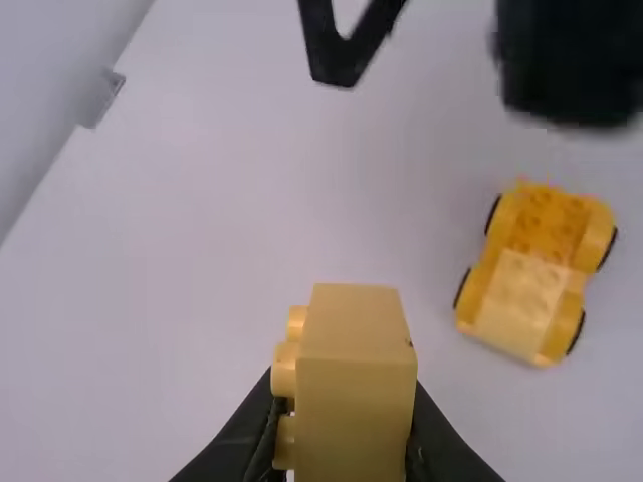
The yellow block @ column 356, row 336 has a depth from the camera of 0.07 m.
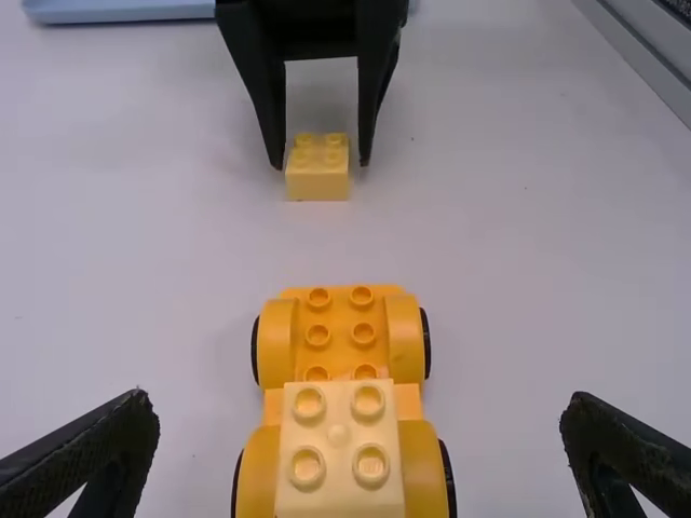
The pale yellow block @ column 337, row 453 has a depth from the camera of 0.11 m.
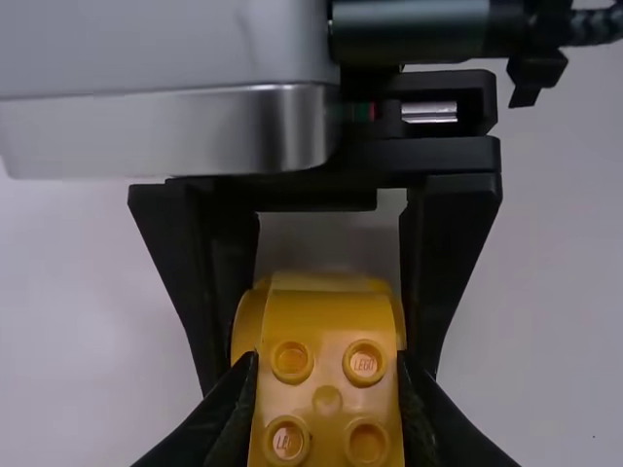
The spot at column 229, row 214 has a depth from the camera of 0.12 m.
